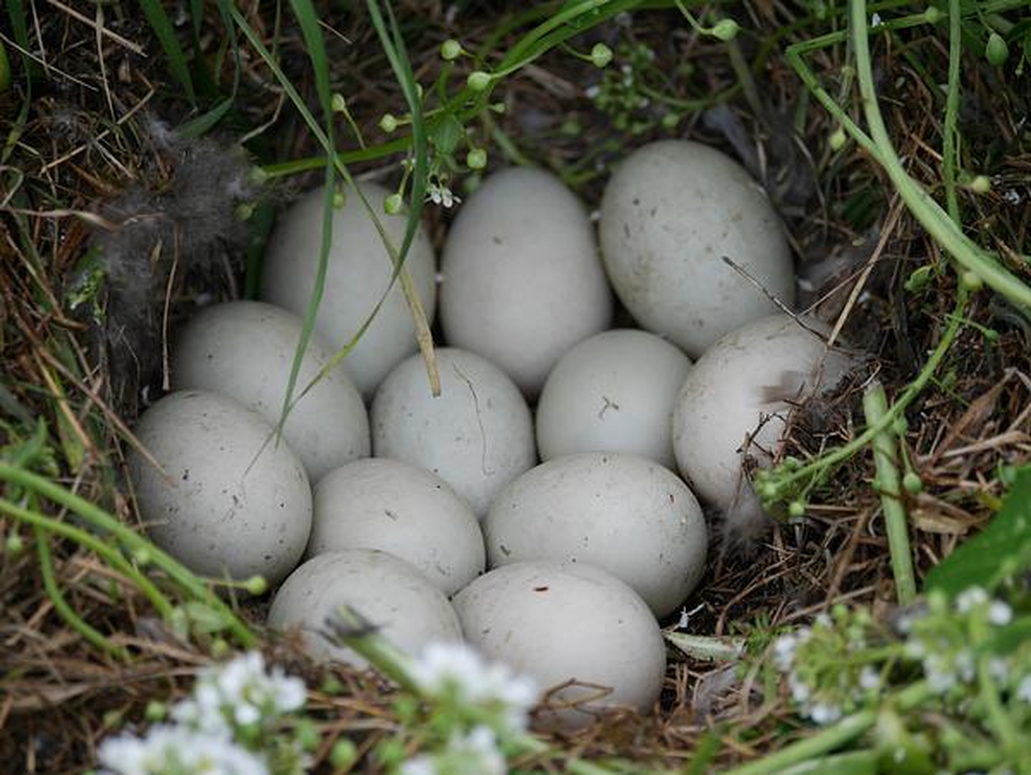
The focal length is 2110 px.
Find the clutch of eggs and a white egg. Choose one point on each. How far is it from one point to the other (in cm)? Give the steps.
Clutch of eggs: at (481, 420), depth: about 53.5 cm
White egg: at (523, 275), depth: about 56.0 cm
Difference across the image: about 3.9 cm
Depth difference = 56.0 - 53.5 = 2.5 cm
Straight-line distance = sqrt(difference across the image^2 + depth difference^2) = sqrt(3.9^2 + 2.5^2) = 4.6 cm
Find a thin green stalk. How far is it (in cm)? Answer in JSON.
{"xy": [890, 494], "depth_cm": 44.4}
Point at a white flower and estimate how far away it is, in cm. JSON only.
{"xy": [239, 695], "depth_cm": 38.0}
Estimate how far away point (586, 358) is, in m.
0.543
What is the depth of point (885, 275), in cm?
52.0
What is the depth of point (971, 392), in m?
0.472
